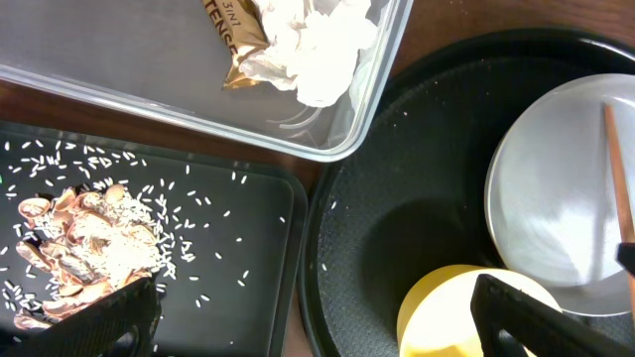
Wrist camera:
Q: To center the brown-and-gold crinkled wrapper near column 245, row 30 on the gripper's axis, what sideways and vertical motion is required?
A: Left 4.9 cm, up 6.7 cm
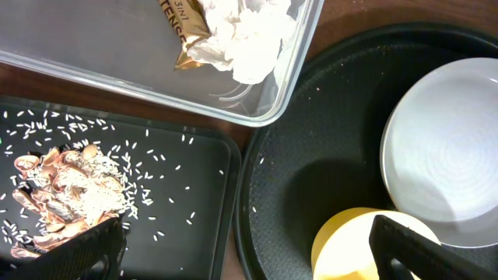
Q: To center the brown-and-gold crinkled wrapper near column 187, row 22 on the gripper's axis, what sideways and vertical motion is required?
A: Left 5.2 cm, up 6.8 cm
